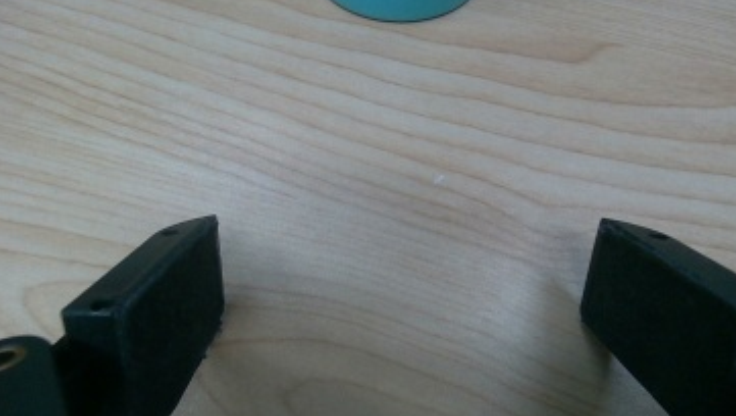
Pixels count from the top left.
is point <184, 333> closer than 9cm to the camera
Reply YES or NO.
YES
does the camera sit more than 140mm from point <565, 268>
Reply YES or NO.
NO
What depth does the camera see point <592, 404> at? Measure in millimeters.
89
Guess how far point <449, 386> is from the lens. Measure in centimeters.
9.0
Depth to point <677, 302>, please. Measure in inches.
2.6
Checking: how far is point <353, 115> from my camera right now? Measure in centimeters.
12.6
